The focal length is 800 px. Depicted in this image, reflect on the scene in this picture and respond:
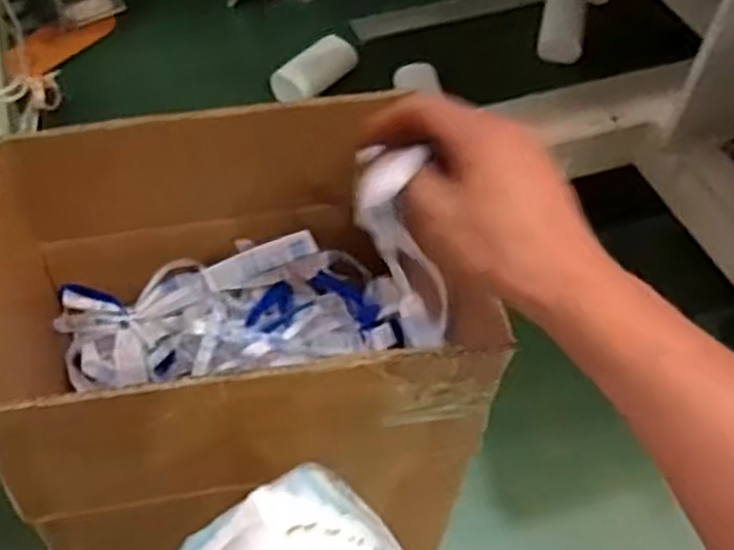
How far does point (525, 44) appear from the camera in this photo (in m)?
1.336

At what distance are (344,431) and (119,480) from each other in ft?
0.509

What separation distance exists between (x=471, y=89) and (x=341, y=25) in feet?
0.870

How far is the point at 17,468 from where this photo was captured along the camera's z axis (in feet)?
1.609

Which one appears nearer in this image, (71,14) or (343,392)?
(343,392)

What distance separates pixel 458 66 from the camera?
1.323 metres

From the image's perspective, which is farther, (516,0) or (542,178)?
(516,0)

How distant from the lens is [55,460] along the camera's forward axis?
0.495 metres

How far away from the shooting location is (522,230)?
387 mm

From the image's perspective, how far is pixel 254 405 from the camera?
1.635ft

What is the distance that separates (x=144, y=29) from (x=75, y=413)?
1122mm

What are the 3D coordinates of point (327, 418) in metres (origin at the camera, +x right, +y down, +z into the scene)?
(-0.026, 0.094, 0.523)

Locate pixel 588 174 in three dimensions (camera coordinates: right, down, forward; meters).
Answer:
(0.262, -0.119, 0.992)

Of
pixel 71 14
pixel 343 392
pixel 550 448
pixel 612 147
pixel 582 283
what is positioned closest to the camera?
pixel 582 283

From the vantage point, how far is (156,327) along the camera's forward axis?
2.344ft

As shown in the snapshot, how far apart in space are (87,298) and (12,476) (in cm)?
19.1

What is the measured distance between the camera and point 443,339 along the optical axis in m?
0.582

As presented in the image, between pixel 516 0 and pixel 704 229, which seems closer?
pixel 704 229

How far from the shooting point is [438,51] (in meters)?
1.311

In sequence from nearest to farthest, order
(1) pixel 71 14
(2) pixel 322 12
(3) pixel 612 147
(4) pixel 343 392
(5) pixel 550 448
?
(4) pixel 343 392 → (5) pixel 550 448 → (3) pixel 612 147 → (1) pixel 71 14 → (2) pixel 322 12

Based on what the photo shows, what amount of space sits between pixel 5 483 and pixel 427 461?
297 millimetres

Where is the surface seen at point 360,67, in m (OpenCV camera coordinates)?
(-0.011, -0.332, 1.290)

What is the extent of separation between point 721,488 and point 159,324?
50.1 cm
